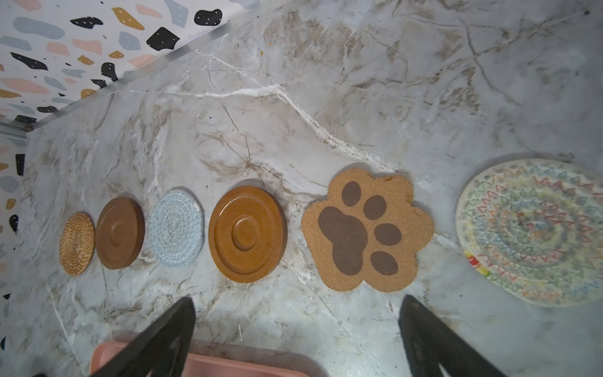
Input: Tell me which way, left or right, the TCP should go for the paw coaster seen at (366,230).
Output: right
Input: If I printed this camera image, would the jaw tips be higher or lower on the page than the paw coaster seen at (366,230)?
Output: lower
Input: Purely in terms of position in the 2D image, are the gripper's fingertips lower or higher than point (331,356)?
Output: higher
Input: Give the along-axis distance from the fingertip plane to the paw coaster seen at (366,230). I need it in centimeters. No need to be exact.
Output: 11 cm
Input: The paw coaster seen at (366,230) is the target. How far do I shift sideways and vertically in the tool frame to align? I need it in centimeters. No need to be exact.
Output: right: 7 cm; down: 4 cm
